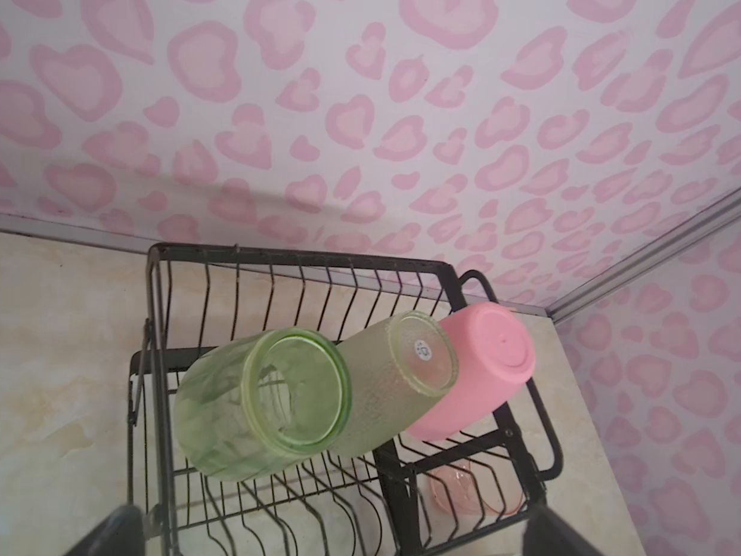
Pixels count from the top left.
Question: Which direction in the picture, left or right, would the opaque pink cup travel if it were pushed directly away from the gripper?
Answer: right

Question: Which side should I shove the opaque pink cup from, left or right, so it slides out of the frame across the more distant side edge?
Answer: right

